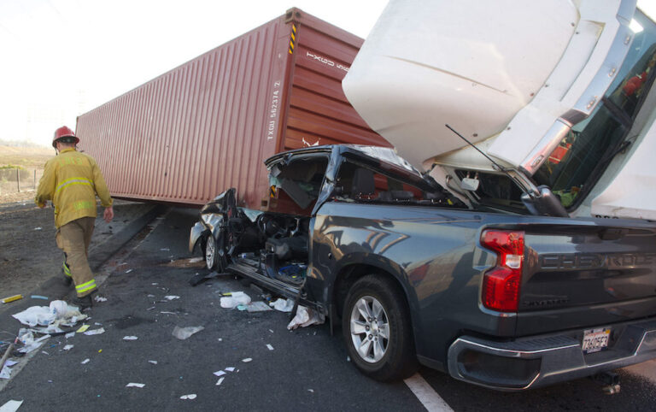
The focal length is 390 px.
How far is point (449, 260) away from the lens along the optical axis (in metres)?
2.18

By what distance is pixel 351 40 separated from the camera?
21.2 ft

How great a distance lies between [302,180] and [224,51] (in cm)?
407

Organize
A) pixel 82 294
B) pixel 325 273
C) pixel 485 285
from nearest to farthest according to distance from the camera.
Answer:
pixel 485 285
pixel 325 273
pixel 82 294

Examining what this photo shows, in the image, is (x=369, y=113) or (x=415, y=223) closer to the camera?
(x=415, y=223)

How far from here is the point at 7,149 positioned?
5728 cm

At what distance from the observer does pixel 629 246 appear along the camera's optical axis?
231 centimetres

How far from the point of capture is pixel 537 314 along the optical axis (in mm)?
2045

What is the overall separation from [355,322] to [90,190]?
3.44 meters

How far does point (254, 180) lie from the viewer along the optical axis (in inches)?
239

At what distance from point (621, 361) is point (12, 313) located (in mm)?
5115

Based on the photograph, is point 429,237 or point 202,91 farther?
point 202,91

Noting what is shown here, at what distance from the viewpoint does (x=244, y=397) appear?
2.55 m

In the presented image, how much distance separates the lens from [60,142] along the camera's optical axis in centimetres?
450

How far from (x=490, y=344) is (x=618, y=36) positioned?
2359mm

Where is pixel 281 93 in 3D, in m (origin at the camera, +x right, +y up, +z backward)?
(-0.68, 1.64, -5.71)

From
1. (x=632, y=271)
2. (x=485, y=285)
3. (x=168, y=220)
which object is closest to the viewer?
(x=485, y=285)

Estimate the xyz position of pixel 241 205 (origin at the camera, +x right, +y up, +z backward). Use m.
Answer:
(-1.38, 0.01, -6.21)

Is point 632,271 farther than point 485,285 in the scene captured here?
Yes

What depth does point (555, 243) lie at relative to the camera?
206 centimetres

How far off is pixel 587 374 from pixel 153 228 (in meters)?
10.6

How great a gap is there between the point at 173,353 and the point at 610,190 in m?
3.64

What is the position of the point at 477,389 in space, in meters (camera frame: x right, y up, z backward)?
(1.03, -1.26, -2.69)
